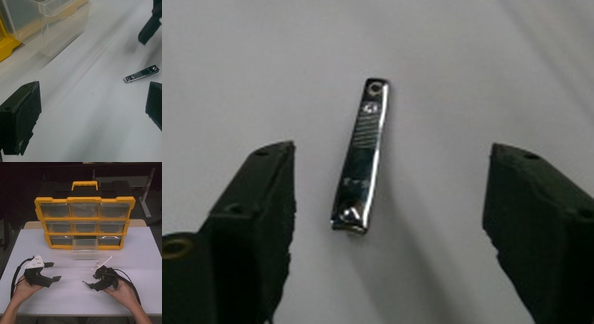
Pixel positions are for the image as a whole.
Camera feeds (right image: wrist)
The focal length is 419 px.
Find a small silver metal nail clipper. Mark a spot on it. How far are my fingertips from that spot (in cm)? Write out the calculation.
Where the fingertips would meet: at (382, 165), depth ≈ 11.2 cm
Small silver metal nail clipper: at (362, 154), depth ≈ 14.3 cm
Forward = object depth − fingertip depth = 14.3 − 11.2 = 3.1 cm
Right of the fingertips ≈ -0.4 cm
Down from the fingertips ≈ -0.2 cm
Straight-line distance = √(forward² + right² + down²) = √(3.1² + (-0.4)² + (-0.2)²) = 3.1 cm
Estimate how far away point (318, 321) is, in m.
0.135
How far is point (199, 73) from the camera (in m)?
0.172
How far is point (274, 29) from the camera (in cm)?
17.5
